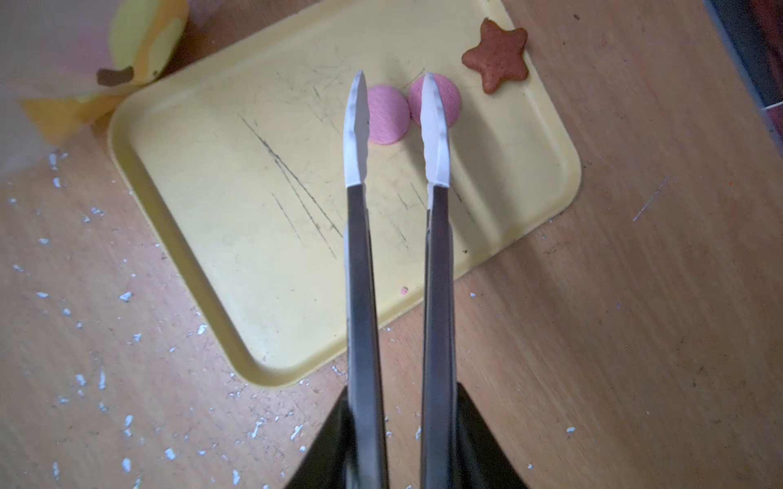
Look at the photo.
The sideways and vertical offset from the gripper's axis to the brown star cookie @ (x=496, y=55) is 3 in to the right and 4 in up.
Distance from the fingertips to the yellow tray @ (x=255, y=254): 6 in.
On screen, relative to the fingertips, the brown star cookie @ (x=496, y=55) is higher.
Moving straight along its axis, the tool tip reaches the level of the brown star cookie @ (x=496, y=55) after 8 in.
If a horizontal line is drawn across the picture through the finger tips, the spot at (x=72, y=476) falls below it.
